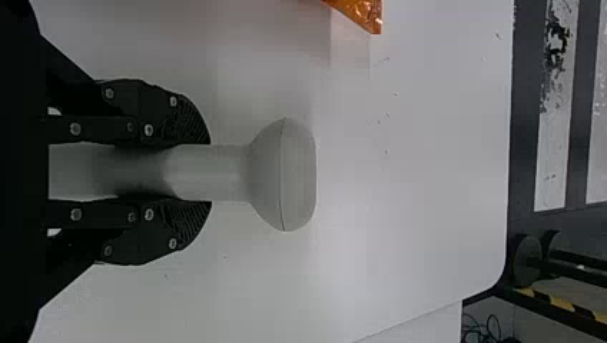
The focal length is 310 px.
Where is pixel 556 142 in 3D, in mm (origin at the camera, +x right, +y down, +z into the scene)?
(1623, -184, 2018)

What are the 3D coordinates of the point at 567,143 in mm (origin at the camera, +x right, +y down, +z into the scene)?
(1761, -181, 2093)

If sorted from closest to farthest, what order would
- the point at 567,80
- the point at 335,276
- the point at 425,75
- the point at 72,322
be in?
the point at 72,322 → the point at 335,276 → the point at 425,75 → the point at 567,80

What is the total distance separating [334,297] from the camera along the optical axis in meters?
0.282

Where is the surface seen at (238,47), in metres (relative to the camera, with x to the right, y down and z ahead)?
(-0.051, -0.089, 0.226)

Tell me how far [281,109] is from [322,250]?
0.127 meters

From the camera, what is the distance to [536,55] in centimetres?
183.1

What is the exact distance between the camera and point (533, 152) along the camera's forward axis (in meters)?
1.886

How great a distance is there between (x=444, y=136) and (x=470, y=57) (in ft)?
0.332

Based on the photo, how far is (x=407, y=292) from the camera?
1.076ft

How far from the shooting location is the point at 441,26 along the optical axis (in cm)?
33.0

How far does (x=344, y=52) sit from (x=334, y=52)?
0.42 inches

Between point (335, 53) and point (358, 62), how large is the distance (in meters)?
0.025

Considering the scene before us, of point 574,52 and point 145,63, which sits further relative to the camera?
point 574,52

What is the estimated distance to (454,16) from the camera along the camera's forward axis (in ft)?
1.114

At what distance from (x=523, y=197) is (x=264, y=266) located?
2.090m

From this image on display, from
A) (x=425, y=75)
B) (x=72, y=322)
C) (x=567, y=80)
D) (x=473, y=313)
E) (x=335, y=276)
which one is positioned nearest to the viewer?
(x=72, y=322)

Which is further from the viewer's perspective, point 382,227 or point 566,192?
point 566,192

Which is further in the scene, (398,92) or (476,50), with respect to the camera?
(476,50)

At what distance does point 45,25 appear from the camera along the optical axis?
6.75 inches

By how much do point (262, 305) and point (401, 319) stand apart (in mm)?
165

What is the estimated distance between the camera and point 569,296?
1.779 m

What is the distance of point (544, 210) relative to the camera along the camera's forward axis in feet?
6.551
